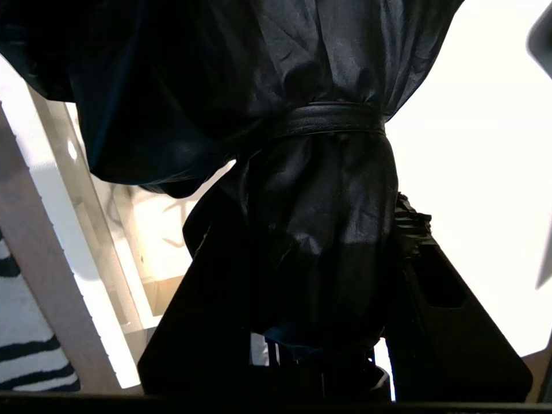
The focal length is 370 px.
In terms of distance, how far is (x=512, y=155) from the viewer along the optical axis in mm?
332

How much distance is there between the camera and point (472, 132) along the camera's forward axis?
31.1cm

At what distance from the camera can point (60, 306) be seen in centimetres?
71.9

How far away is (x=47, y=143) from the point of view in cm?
24.1

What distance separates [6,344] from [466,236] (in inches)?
32.65

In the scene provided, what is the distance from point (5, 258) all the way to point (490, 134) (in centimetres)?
76.6

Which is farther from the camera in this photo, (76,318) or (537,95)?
(76,318)

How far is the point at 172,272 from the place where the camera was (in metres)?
0.43

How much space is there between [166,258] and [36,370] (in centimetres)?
56.6

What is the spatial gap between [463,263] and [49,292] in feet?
2.34

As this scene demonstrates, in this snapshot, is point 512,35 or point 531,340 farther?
point 531,340

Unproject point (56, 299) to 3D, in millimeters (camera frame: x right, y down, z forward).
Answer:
(-425, 179, 712)

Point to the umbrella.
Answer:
[323, 190]

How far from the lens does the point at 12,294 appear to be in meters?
0.68

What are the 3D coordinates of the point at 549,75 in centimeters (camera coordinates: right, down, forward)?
(23.0, -11.1, 30.7)

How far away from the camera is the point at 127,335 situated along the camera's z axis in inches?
12.43

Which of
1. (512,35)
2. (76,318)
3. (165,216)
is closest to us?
(512,35)

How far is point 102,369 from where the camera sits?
2.631 feet
